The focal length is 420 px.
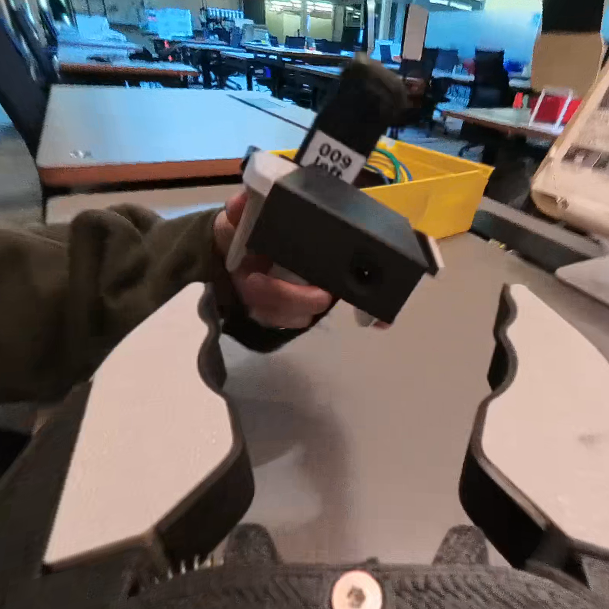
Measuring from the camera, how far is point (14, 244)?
0.306 m

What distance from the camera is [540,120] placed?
6.316ft

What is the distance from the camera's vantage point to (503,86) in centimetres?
382.6

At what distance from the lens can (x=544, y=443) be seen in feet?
0.225

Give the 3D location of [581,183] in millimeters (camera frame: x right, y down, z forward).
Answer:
(327, -141, 450)

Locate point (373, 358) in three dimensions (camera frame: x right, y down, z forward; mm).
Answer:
(68, 50, 381)

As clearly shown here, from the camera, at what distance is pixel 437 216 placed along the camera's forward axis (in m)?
0.589

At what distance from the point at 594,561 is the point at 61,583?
7.1 centimetres

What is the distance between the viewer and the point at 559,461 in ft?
0.214

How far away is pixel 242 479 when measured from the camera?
0.076 m

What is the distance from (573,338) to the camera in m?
0.092

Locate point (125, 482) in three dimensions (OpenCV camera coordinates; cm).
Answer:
(-2.7, 2.8, 7.1)

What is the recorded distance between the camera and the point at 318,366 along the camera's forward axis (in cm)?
37.3
